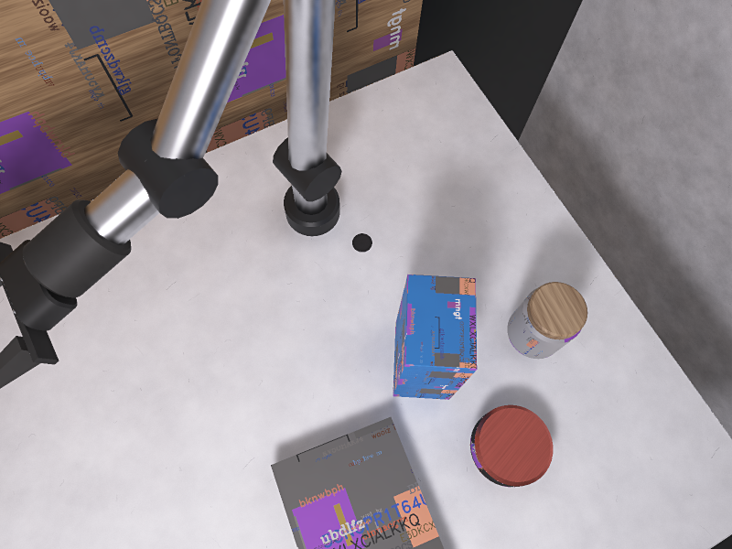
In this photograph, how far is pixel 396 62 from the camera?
1023mm

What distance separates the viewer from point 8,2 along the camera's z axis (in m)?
0.614

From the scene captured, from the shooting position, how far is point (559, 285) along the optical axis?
646 millimetres

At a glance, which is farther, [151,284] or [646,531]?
[151,284]

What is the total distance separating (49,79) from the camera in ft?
2.351

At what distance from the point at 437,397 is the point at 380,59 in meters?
0.588

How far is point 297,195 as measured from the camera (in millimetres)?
701

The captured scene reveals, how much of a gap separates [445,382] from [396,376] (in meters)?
0.065

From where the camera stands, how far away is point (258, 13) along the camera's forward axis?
0.399m

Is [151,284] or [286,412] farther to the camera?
[151,284]

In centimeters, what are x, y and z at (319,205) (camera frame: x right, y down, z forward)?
(-5.6, -8.3, 72.2)

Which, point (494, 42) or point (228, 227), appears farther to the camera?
point (494, 42)

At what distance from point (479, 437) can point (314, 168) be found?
339mm

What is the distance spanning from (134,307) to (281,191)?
234 millimetres

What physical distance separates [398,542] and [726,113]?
0.694 metres

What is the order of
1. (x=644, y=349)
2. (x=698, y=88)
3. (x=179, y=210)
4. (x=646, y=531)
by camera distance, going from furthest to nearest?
(x=698, y=88), (x=644, y=349), (x=646, y=531), (x=179, y=210)

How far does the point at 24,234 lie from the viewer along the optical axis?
75.6 cm

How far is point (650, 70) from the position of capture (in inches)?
35.21

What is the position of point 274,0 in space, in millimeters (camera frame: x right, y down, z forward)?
(-120, -356, 779)

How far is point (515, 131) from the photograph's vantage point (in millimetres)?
1676

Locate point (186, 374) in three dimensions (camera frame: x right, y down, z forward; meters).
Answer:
(-0.209, 0.116, 0.697)

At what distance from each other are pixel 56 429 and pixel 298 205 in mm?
374

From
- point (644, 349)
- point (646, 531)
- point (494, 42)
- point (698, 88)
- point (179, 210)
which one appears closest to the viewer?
point (179, 210)
